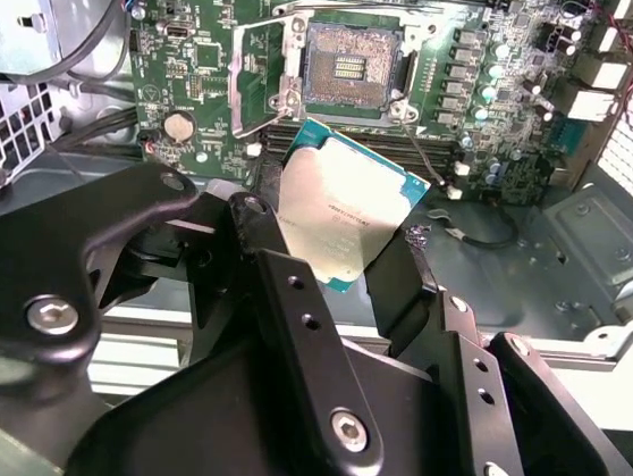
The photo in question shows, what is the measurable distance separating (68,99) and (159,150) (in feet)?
0.248

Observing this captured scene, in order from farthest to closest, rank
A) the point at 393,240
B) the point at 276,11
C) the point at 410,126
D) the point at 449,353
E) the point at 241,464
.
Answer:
the point at 410,126 > the point at 276,11 > the point at 393,240 > the point at 449,353 > the point at 241,464

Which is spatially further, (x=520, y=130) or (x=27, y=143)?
(x=520, y=130)

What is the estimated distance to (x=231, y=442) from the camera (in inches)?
2.37

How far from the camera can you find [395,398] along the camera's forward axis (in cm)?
8.3

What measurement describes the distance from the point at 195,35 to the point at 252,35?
0.036 metres

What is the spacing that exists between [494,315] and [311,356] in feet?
0.700

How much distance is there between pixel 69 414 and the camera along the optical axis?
0.194ft

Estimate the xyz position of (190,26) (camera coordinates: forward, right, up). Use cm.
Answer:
(27.5, -7.9, 13.1)

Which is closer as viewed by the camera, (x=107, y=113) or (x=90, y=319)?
(x=90, y=319)

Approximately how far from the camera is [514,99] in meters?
0.305

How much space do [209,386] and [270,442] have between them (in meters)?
0.012

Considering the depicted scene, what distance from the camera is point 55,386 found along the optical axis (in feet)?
0.192

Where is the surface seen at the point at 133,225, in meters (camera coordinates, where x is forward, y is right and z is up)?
(0.087, -0.036, 0.002)

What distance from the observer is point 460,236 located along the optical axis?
0.315 meters

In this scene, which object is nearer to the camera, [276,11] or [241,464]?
[241,464]

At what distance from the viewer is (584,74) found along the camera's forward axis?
0.279 metres

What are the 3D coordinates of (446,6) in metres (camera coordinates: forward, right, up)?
(0.271, 0.078, 0.139)

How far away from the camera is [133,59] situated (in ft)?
0.946

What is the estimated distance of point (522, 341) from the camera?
0.382 ft

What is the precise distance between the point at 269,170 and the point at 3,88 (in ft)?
0.717

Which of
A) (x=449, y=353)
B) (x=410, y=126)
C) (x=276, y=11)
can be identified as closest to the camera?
(x=449, y=353)

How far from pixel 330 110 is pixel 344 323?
0.502 feet
